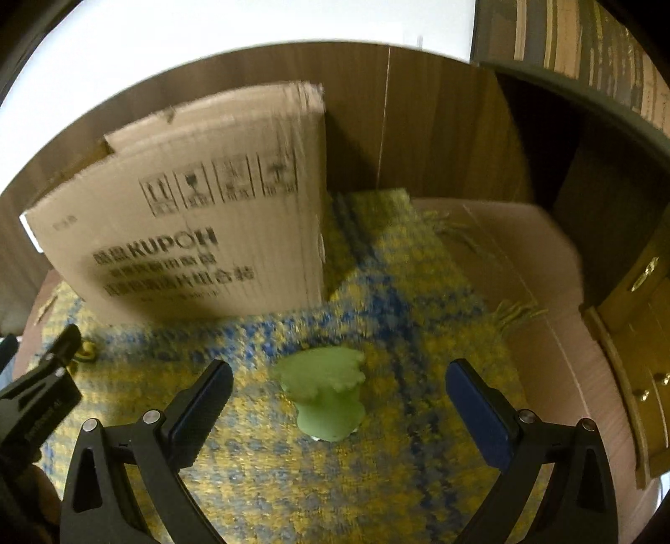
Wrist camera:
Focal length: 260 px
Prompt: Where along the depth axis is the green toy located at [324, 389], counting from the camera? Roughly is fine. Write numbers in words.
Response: one hundred thirty millimetres

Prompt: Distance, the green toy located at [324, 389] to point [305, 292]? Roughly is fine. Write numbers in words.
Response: seventy-six millimetres

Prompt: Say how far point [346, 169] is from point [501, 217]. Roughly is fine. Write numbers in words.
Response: two hundred forty-seven millimetres

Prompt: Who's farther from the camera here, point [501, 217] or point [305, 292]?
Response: point [501, 217]

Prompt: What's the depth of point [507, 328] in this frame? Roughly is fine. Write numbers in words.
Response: two hundred two millimetres

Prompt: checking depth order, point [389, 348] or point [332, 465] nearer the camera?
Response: point [332, 465]

